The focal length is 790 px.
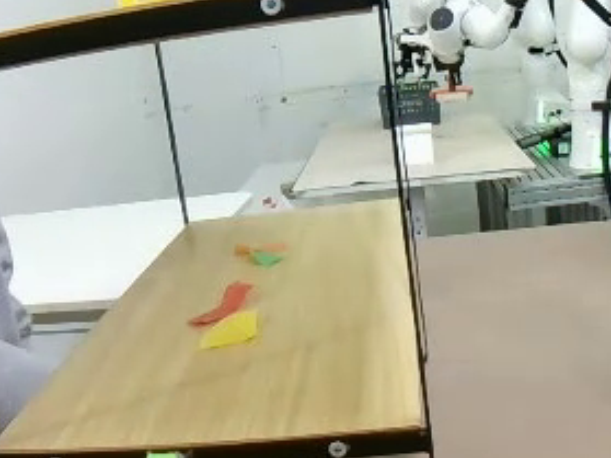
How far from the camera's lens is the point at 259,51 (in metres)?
3.516

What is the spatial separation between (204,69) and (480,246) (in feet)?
8.849

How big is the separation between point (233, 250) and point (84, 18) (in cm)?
33.7

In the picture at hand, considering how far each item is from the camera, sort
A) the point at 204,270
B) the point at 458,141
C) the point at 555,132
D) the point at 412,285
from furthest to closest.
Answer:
the point at 555,132
the point at 458,141
the point at 204,270
the point at 412,285

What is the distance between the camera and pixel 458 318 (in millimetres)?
819

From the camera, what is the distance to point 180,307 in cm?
49.3

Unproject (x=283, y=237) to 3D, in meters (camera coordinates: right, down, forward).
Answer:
(-0.017, 0.007, 0.614)

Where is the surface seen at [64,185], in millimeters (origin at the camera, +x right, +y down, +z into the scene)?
(-808, -145, 2583)

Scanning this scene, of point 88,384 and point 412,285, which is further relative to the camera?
point 412,285

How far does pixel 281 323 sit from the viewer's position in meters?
0.447

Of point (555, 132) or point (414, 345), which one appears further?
point (555, 132)

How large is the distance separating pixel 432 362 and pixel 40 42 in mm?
533

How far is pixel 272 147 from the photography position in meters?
3.611

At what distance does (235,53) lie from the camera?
3.520 meters

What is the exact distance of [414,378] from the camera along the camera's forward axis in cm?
35.5

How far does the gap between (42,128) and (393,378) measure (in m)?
2.315

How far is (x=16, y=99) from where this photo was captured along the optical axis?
229.3 cm

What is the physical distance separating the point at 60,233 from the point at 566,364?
3.455 feet

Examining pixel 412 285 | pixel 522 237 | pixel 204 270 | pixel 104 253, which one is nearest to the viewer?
pixel 412 285

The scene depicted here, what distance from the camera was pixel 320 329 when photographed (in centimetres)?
43.0

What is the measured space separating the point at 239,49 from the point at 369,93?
24.23 inches

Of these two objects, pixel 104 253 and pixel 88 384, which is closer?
pixel 88 384

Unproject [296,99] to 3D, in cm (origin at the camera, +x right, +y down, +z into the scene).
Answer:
(-4.2, -58.2, 355.6)
